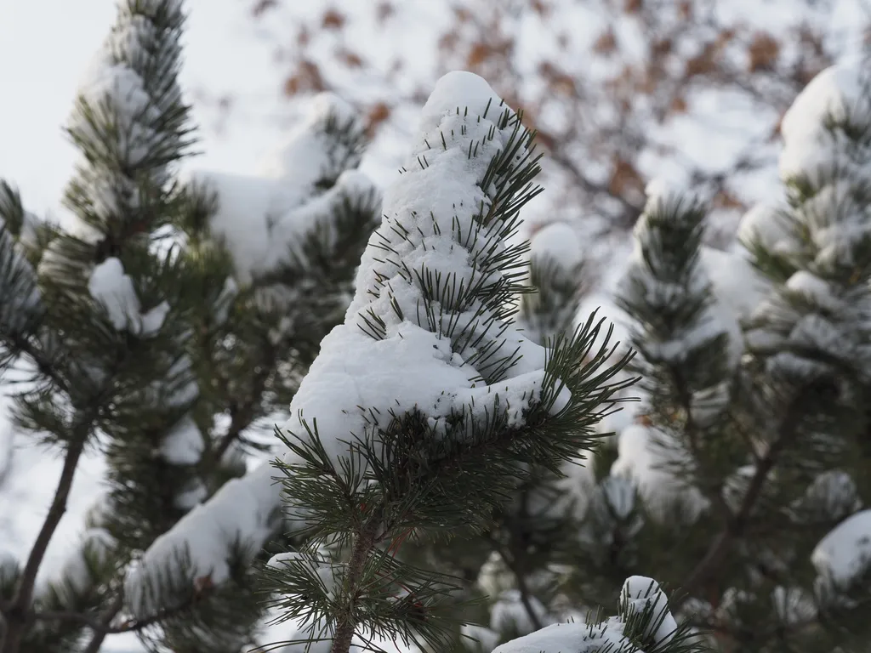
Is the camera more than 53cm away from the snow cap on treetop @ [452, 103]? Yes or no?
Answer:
Yes
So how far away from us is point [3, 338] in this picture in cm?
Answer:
Approximately 125.6cm.
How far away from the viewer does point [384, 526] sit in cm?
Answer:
It's roughly 87.0cm from the lens.
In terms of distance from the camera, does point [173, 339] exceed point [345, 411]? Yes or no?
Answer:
Yes
